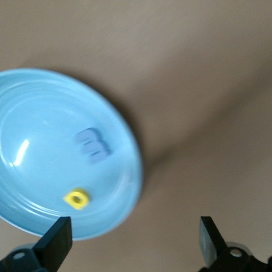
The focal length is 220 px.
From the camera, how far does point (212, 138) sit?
8.73 inches

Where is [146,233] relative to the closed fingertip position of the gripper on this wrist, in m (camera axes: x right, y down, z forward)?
(0.013, 0.060, 0.113)

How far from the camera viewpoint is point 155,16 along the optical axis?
0.192m

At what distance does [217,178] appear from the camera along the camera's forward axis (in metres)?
0.236

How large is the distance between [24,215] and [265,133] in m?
0.290

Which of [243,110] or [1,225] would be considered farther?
[1,225]

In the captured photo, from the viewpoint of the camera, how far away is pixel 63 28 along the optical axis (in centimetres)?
20.7

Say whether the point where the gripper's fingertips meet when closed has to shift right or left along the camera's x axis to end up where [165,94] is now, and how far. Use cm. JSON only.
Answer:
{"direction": "right", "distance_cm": 2.9}

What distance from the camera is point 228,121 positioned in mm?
213

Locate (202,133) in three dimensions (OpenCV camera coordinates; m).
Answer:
(0.068, -0.003, 0.222)

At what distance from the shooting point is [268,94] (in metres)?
0.199

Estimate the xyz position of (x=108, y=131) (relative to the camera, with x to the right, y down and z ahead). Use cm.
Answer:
(-2.7, -0.5, 22.4)

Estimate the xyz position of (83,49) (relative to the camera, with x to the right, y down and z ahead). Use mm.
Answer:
(-50, -81, 211)

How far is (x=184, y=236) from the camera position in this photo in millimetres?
270

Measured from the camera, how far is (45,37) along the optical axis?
8.37 inches

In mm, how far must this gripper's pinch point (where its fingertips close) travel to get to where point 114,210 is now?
93

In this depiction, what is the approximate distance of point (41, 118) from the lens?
0.236m

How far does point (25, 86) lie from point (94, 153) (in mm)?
94

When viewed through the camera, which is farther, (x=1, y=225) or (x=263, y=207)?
(x=1, y=225)

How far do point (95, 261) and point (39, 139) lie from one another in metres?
0.187

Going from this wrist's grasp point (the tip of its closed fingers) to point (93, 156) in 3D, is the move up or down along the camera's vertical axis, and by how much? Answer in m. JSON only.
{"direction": "up", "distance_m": 0.042}

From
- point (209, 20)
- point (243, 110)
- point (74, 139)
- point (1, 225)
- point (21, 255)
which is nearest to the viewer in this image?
point (21, 255)

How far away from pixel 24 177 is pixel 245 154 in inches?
9.90

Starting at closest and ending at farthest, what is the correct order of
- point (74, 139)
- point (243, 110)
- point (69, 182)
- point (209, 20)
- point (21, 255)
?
point (21, 255)
point (209, 20)
point (243, 110)
point (74, 139)
point (69, 182)

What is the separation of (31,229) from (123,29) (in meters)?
0.248

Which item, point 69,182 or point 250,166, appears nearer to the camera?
point 250,166

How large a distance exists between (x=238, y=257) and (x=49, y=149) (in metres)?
0.211
